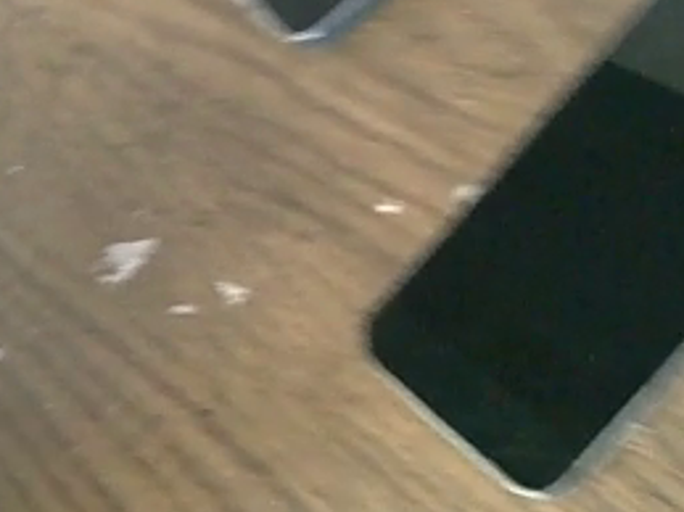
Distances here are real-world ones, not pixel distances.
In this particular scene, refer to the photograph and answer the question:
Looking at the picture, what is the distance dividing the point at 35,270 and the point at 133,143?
0.055m

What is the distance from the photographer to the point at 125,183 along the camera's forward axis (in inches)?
13.59

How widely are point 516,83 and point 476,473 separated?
112 millimetres

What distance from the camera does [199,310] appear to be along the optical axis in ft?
1.037

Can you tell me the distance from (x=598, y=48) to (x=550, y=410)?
10.5cm

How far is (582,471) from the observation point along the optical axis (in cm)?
25.7

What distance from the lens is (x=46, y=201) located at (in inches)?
14.00

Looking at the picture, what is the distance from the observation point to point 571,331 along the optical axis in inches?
10.50

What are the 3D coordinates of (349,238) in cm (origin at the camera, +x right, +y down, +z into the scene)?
(0.1, -0.5, 30.7)

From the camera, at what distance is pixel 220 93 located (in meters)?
0.344

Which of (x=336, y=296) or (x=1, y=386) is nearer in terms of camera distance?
(x=336, y=296)

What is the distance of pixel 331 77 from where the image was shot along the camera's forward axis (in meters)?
0.330

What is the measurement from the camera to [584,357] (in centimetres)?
26.3

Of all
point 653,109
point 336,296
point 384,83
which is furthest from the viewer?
point 384,83

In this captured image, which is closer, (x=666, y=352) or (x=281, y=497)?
(x=666, y=352)

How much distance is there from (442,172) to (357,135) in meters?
0.031

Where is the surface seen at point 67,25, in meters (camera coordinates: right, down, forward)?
(-0.105, -0.088, 0.384)

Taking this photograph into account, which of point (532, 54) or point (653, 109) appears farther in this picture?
point (532, 54)

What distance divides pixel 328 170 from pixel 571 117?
0.073 m

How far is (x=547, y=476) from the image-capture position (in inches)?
10.07

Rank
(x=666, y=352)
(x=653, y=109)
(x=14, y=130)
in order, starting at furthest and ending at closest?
(x=14, y=130), (x=653, y=109), (x=666, y=352)

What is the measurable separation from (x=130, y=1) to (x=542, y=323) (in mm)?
200

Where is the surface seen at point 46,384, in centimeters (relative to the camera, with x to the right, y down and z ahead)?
(-9.7, 4.2, 32.7)
